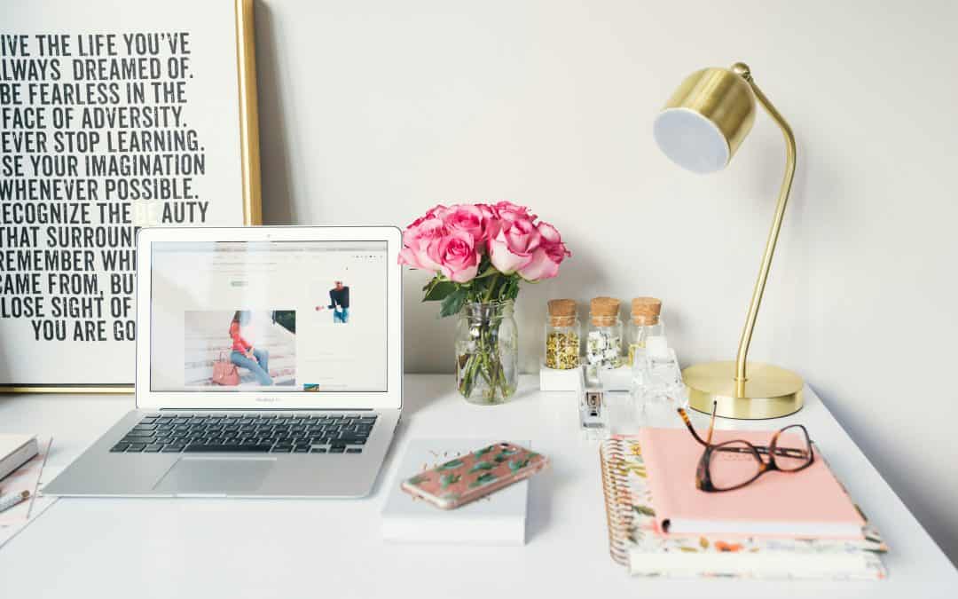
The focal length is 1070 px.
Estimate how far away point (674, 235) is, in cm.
136.9
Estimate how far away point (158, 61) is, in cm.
133.8
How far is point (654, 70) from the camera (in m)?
1.327
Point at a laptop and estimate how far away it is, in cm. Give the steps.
Pixel: (255, 366)
Edges: (51, 494), (399, 248)
Apparent size = √((399 − 51)² + (494 − 248)²) = 426 px
True size ≈ 50.2 cm
Depth = focal length × true size ÷ apparent size = 1070 × 50.2 ÷ 426 = 126.1 cm
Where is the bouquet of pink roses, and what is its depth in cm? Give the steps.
Pixel: (482, 282)
Edges: (478, 205), (490, 403)
Apparent size = √((490 − 478)² + (403 − 205)²) = 198 px
True size ≈ 23.1 cm
Depth = focal length × true size ÷ apparent size = 1070 × 23.1 ÷ 198 = 124.8 cm
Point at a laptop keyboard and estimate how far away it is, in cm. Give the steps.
Pixel: (248, 433)
Edges: (110, 448), (371, 431)
Apparent size = √((371 − 110)² + (448 − 431)²) = 262 px
True size ≈ 28.8 cm
Depth = focal length × true size ÷ apparent size = 1070 × 28.8 ÷ 262 = 117.6 cm
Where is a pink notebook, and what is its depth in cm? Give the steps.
Pixel: (746, 503)
Edges: (647, 470), (863, 520)
Apparent size = √((863 − 647)² + (520 − 470)²) = 222 px
True size ≈ 20.0 cm
Depth = focal length × true size ÷ apparent size = 1070 × 20.0 ÷ 222 = 96.4 cm
